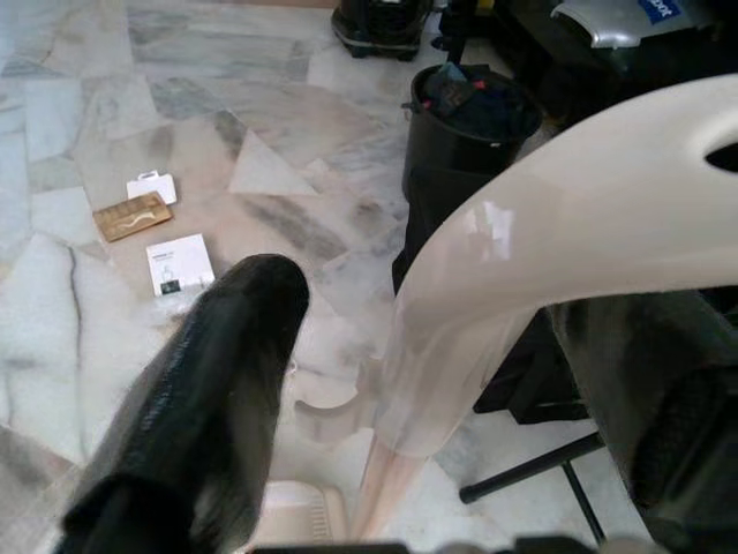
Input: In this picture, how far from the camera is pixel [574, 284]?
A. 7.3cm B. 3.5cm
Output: A
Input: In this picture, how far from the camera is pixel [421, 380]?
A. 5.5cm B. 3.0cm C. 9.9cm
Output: C
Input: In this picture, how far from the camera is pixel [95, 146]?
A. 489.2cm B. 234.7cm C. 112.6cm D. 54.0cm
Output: C
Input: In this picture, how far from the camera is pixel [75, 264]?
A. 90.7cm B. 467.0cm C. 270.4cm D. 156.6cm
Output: A
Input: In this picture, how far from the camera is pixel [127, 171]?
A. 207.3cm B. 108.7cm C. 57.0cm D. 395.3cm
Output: B
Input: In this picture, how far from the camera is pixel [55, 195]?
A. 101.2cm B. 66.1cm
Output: A
